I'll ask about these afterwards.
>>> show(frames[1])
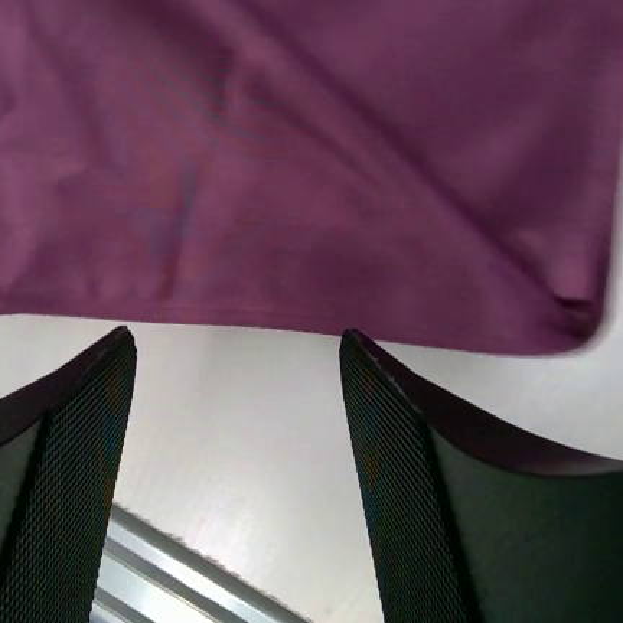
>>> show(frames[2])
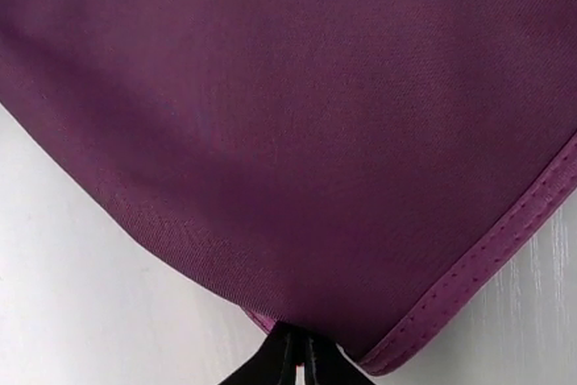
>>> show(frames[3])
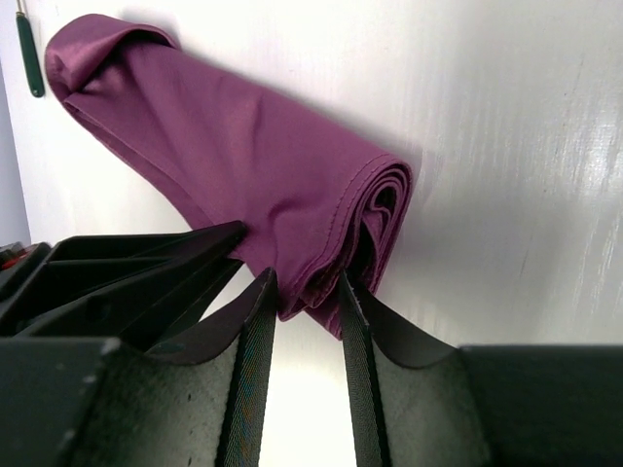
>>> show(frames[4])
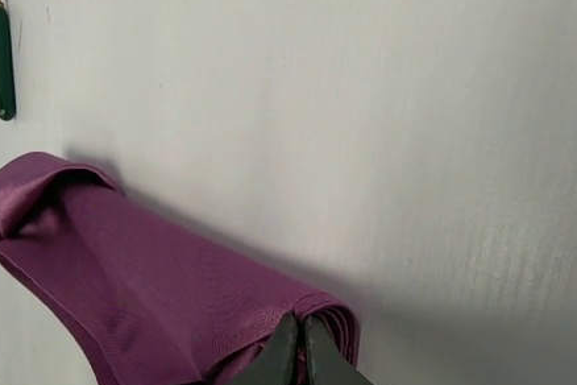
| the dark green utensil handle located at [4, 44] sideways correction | 21.6 cm to the left |
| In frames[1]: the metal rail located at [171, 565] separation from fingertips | 16.2 cm |
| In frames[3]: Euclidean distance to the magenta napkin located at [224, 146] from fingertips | 8.2 cm |
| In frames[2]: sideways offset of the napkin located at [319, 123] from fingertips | 0.6 cm to the right |
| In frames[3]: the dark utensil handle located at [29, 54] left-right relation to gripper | Left |
